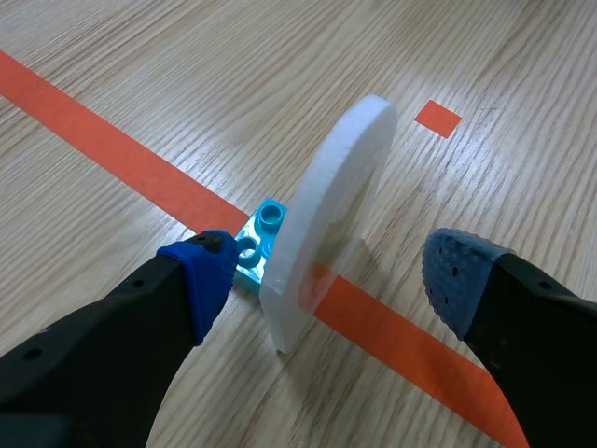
between pixel [465, 102] and the card at [326, 225] which is further from camera
Pixel [465, 102]
How far is pixel [514, 340] from me, looking through this camera?
0.091 m
How much distance separates the camera from the small blue brick at [262, 245]?
0.135 m
Which object has the greater depth, pixel [133, 20] or pixel [75, 191]?
Pixel [133, 20]
How far back from the lens is pixel [549, 357]?
0.081 m
Along the viewing direction, how far away is pixel [439, 204]?
0.172 m
